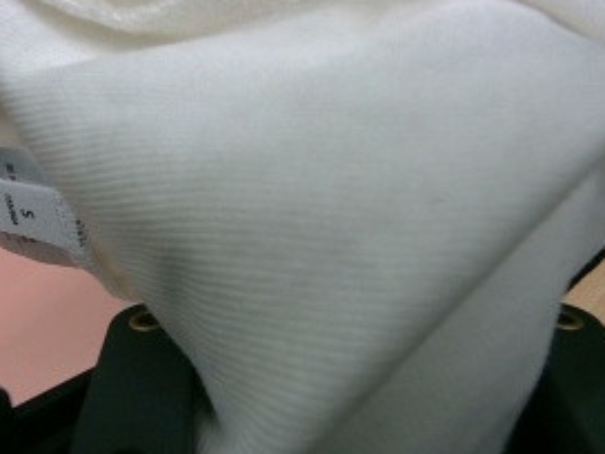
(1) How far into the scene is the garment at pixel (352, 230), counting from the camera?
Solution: Roughly 52 millimetres.
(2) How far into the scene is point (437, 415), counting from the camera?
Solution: Roughly 60 millimetres.
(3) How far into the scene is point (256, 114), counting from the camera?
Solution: Roughly 58 millimetres.
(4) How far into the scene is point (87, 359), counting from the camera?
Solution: Roughly 231 millimetres.
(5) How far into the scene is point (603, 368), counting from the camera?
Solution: Roughly 68 millimetres.
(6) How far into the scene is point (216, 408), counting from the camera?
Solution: Roughly 63 millimetres.
